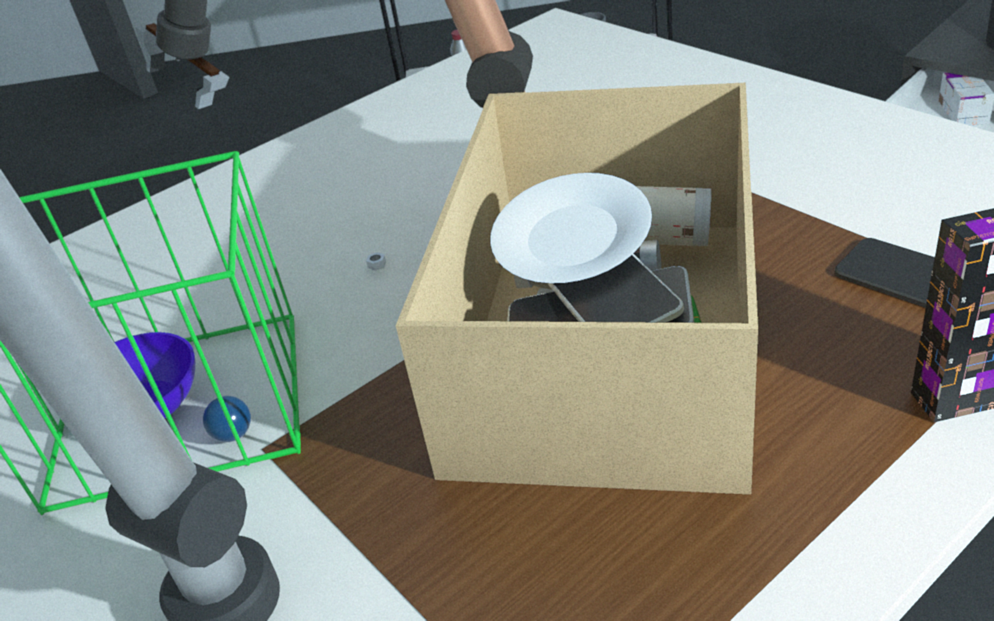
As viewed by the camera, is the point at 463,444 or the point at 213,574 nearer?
the point at 213,574

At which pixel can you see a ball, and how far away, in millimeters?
(220, 421), 859 millimeters

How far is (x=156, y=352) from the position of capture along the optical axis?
3.176ft

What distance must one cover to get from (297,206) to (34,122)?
2.369 meters

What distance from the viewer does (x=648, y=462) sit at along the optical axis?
2.482 ft

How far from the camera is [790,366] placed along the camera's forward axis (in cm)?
86.7

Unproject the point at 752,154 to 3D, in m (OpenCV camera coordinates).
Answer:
(0.311, -0.190, 1.166)

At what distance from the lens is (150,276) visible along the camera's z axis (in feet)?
3.714

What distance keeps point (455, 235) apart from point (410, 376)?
164 millimetres

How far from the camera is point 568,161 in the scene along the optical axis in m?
1.029

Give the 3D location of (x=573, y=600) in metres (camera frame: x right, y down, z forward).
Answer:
(0.056, 0.213, 0.704)

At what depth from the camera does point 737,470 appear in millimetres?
745

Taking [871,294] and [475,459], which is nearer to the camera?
[475,459]

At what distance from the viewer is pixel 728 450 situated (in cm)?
73.3

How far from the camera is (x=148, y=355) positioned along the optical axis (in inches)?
38.14

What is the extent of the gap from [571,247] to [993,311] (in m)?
0.340

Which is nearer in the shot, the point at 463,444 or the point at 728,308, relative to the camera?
the point at 463,444

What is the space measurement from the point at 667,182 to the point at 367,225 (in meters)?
0.365
